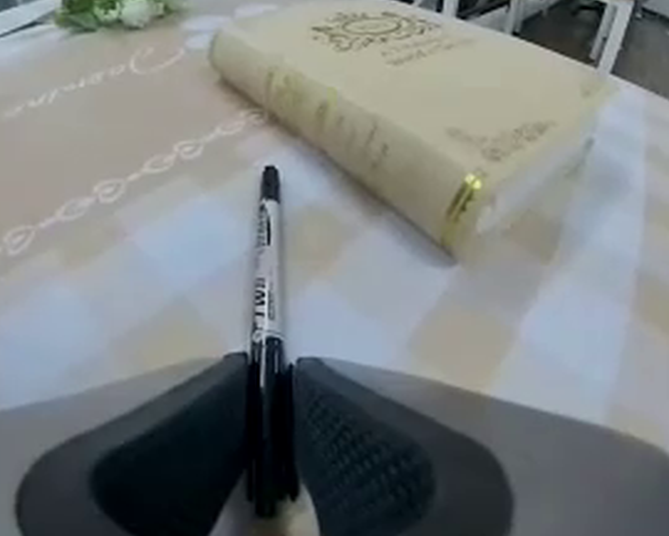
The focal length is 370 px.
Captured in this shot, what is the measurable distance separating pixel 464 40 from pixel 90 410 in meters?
0.276

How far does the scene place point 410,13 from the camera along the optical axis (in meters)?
0.244

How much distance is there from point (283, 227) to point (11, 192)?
15.8 cm

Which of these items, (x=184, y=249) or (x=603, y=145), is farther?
(x=603, y=145)

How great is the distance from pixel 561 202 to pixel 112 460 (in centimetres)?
21.3

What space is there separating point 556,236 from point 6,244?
10.32 inches

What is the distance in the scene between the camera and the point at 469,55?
0.654 feet

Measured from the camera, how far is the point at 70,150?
0.187m

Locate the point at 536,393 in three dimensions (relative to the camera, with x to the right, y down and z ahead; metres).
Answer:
(0.069, 0.045, 0.126)

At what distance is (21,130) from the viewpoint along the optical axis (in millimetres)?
197

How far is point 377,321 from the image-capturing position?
0.459 feet

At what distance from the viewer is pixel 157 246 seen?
0.494ft

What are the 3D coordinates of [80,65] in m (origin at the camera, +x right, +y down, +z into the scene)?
(-0.241, -0.184, 0.269)

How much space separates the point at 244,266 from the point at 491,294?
0.326 ft

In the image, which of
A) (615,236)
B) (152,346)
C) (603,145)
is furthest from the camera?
(603,145)

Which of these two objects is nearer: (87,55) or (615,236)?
(615,236)

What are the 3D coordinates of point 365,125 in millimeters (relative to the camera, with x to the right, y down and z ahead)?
(15, -61, 156)

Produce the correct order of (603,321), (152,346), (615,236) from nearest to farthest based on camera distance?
(152,346) → (603,321) → (615,236)

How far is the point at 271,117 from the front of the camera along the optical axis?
219 millimetres

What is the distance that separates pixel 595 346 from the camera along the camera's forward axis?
0.138 m

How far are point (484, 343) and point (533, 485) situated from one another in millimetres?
50

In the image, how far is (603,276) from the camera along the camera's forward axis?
158 millimetres

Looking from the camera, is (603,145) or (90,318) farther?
(603,145)
